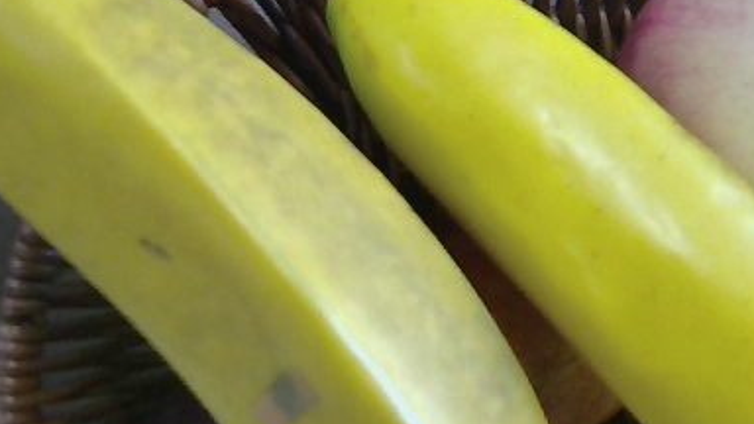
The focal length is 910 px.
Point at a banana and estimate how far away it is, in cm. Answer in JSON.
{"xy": [224, 216], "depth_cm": 11.3}
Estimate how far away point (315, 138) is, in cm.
12.5
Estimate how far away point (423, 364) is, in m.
0.112
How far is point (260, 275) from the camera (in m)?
0.112
